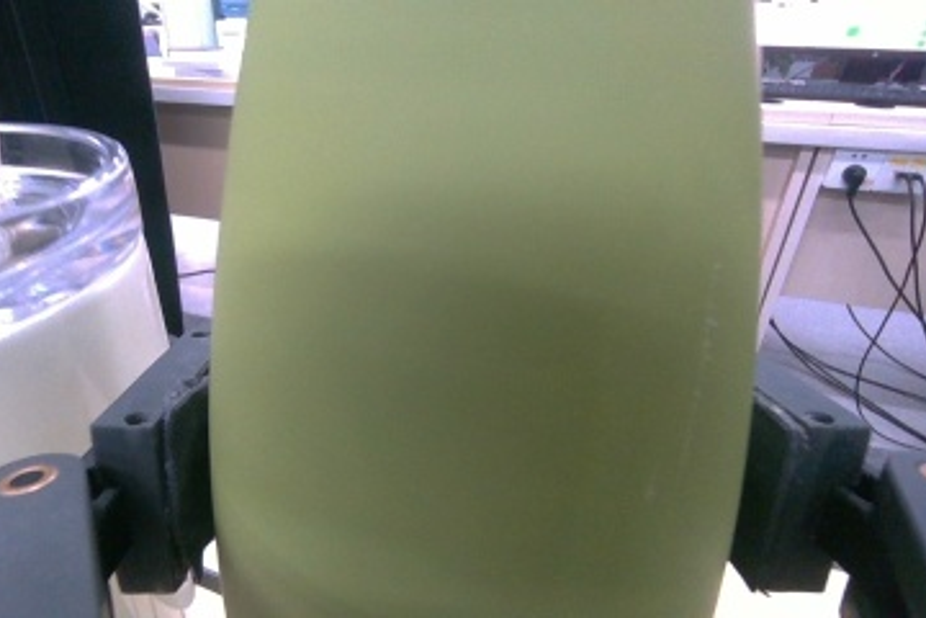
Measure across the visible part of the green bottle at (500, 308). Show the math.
Actual size ≈ 5.8 cm
Edge pixels: (217, 308), (757, 308)
Size in the image = 757 - 217 = 540 px
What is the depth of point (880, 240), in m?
1.19
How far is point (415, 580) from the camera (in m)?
0.06
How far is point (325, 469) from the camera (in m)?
0.06
